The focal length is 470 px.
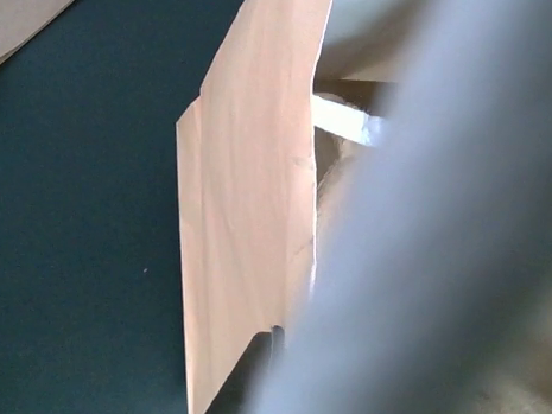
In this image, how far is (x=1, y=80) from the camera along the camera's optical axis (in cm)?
39.5

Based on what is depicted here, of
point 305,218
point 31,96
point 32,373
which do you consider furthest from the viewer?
point 31,96

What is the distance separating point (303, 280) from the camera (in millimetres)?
71

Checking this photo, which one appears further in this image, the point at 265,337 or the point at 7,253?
the point at 7,253

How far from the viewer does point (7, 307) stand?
0.355 metres

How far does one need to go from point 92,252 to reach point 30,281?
50mm

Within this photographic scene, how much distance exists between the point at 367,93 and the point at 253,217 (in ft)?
0.327

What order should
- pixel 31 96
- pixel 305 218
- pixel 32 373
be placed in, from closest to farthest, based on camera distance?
pixel 305 218, pixel 32 373, pixel 31 96

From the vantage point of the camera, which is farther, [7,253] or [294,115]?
[7,253]

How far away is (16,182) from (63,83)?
0.094m

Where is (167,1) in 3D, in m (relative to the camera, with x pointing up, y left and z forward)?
(0.193, 0.102, 0.432)

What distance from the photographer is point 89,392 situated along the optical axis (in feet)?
1.145

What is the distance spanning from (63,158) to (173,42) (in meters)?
0.143

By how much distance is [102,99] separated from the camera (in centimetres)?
40.3

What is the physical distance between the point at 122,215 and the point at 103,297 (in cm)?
6.6

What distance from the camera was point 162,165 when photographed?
0.396 m

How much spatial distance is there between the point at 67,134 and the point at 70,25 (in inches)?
4.14

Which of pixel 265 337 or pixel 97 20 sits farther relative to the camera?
pixel 97 20

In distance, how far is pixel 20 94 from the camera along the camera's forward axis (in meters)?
0.395

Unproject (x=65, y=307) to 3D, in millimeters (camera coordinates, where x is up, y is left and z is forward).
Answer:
(-78, 162, 361)

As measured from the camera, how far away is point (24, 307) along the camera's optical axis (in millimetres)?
357

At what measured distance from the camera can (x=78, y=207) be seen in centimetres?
37.9

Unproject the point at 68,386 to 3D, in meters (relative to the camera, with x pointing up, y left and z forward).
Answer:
(-0.133, 0.154, 0.348)
